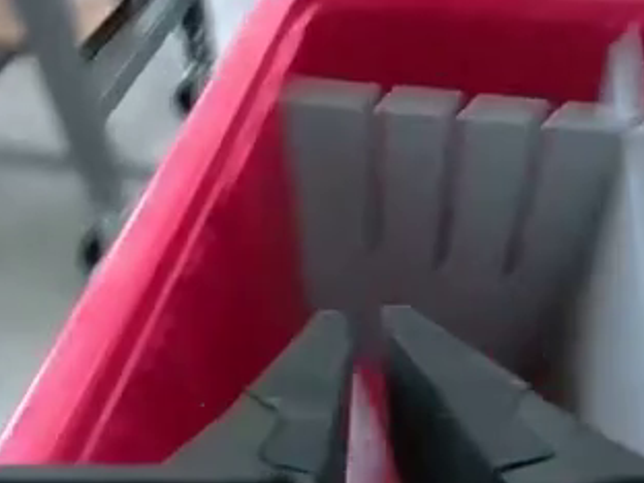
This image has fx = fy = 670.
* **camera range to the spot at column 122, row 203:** 142.2 centimetres
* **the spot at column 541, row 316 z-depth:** 31.6 centimetres
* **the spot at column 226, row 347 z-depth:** 24.2 centimetres
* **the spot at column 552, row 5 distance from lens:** 27.7 centimetres
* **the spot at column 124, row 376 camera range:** 18.0 centimetres
